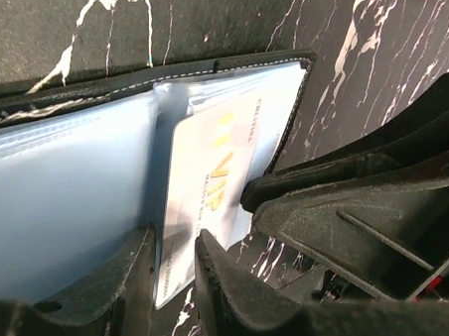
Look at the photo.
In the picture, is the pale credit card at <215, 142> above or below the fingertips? above
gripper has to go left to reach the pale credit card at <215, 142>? no
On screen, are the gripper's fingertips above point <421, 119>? no
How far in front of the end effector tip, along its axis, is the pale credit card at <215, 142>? 0.018 m
